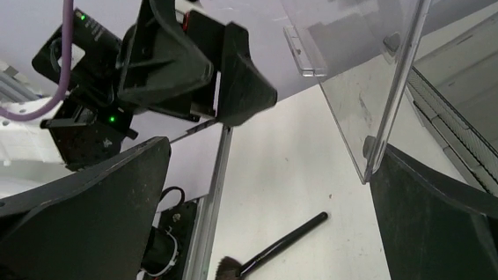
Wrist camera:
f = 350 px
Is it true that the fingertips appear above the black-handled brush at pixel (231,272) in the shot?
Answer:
yes
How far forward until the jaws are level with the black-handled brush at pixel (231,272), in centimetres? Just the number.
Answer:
3.9
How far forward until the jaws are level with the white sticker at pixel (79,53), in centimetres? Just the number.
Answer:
14.9
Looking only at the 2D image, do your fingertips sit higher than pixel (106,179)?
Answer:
yes
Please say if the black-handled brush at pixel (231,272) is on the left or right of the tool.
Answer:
left
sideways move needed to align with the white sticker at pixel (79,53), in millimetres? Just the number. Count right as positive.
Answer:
-178
